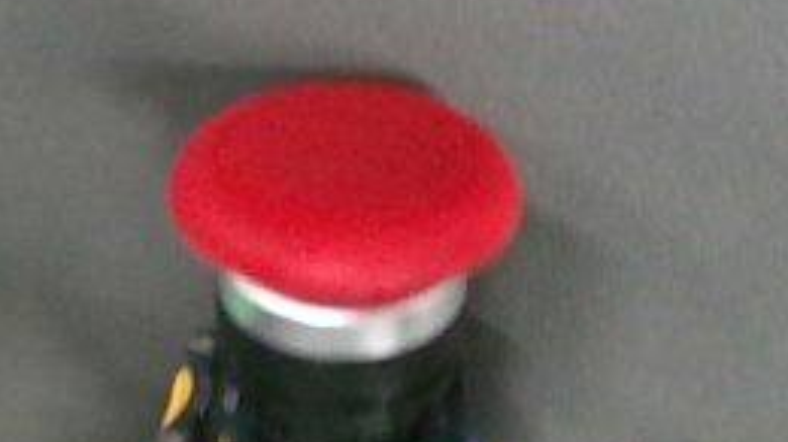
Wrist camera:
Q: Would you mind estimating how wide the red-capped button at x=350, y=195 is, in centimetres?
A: 3.8 cm.
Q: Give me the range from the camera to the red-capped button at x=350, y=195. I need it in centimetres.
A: 12.4 cm.
